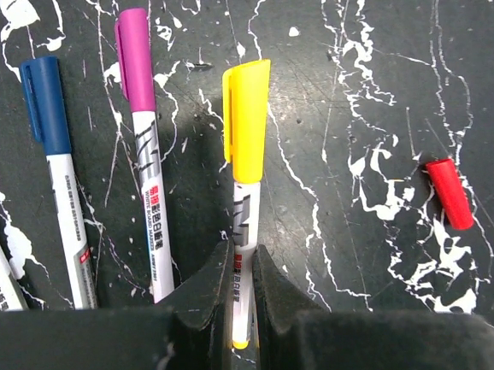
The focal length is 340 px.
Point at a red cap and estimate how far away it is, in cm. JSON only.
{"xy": [443, 171], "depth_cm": 17.2}
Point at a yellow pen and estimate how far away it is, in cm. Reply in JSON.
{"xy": [245, 80], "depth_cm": 9.9}
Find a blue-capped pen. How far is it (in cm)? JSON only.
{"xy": [42, 87], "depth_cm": 13.9}
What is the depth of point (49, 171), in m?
0.15
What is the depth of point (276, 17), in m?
0.16
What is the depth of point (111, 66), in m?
0.15
